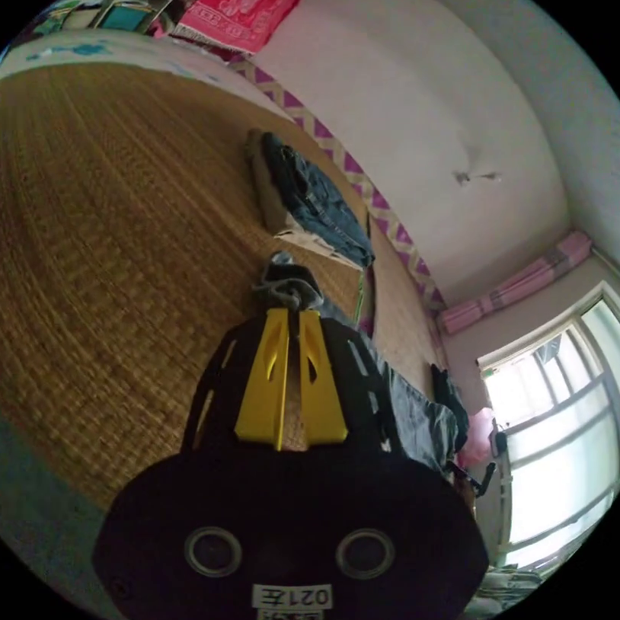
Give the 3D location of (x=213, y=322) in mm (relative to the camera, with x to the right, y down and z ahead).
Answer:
(-101, 13, 213)

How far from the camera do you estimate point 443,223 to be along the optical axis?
5.853 feet

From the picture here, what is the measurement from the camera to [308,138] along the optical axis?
1.397 metres

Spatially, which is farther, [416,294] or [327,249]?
[416,294]

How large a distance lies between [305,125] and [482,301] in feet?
7.944

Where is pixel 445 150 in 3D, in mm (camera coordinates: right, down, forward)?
(1211, -1377, 1359)

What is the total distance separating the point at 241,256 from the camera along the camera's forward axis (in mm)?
286

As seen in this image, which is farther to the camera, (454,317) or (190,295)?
(454,317)

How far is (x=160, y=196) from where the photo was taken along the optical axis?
212 mm

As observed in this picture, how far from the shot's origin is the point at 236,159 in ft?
1.274

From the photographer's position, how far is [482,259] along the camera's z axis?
1853mm

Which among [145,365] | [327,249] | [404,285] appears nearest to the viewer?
[145,365]

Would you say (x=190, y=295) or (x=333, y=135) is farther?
(x=333, y=135)

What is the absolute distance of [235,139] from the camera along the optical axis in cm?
43.3

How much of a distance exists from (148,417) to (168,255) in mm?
163

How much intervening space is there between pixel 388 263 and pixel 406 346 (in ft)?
2.137

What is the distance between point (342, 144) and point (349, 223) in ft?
5.298

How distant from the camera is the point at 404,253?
2.082 meters

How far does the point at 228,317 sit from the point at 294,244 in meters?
0.239

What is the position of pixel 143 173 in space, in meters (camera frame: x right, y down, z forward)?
(-0.220, -0.183, 0.198)

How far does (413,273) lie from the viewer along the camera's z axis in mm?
2180

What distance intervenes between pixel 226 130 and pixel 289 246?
0.390m

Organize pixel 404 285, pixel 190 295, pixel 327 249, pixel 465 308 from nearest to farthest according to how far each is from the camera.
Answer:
pixel 190 295 → pixel 327 249 → pixel 404 285 → pixel 465 308
